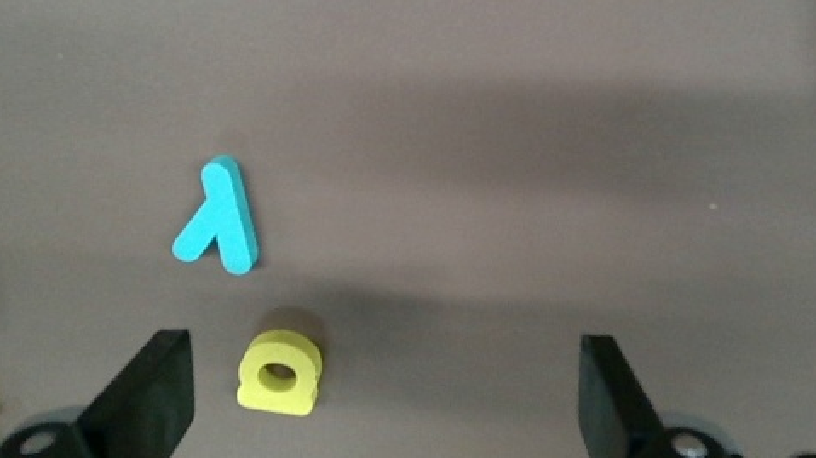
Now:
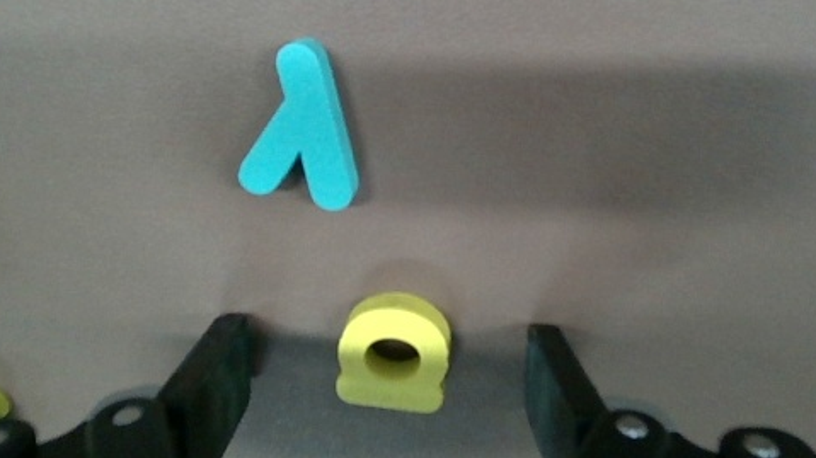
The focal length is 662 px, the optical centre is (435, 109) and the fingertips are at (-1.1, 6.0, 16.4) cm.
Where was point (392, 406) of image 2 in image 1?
[276, 409]
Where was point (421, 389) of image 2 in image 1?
[297, 398]
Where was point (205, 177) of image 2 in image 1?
[148, 245]
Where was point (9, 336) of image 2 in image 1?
out of view
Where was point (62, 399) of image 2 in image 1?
[34, 400]
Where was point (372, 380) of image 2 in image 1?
[263, 391]
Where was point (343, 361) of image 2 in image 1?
[242, 378]
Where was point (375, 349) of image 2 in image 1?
[266, 369]
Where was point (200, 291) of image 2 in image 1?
[142, 325]
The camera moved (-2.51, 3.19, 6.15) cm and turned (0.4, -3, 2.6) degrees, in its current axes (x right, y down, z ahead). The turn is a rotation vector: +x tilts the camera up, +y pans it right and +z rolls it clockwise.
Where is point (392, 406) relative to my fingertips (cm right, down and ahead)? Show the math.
Same point in image 1: (276, 409)
Lens distortion: small
Without the rotation = (276, 409) rotated by (-0.4, 3, -2.6) degrees = (325, 417)
Parallax in x = 325 - 392 = -67 px
Pixels from centre = 325 - 435 = -110 px
Depth = (focal length * move right - pixels from centre * move ahead) / parallax = (662 * (-2.51) - (-110) * 6.15) / (-67) = (-1661.62 - (-676.5)) / (-67) = -985.12 / (-67) = 14.7 cm
Right of the camera = (x - centre x) * depth / focal length = (392 - 435) * 14.7 / 662 = -1.0 cm
Down from the camera = (y - centre y) * depth / focal length = (406 - 109) * 14.7 / 662 = 6.6 cm
From the fingertips = (right, down, depth) - fingertips = (-1.0, 6.6, 14.7) - (-1.1, 6.0, 16.4) = (0.1, 0.6, -1.7) cm
Is that point where the fingertips would close? yes
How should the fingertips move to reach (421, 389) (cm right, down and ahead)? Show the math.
Same point in image 1: (297, 398)
Lens distortion: small
Without the rotation = (297, 398) rotated by (-0.4, 3, -2.6) degrees = (346, 406)
Parallax in x = 346 - 421 = -75 px
Pixels from centre = 346 - 435 = -89 px
Depth = (focal length * move right - pixels from centre * move ahead) / parallax = (662 * (-2.51) - (-89) * 6.15) / (-75) = (-1661.62 - (-547.35)) / (-75) = -1114.27 / (-75) = 14.9 cm
Right of the camera = (x - centre x) * depth / focal length = (421 - 435) * 14.9 / 662 = -0.3 cm
Down from the camera = (y - centre y) * depth / focal length = (389 - 109) * 14.9 / 662 = 6.3 cm
From the fingertips = (right, down, depth) - fingertips = (-0.3, 6.3, 14.9) - (-1.1, 6.0, 16.4) = (0.8, 0.3, -1.5) cm
Is that point where the fingertips would close? yes
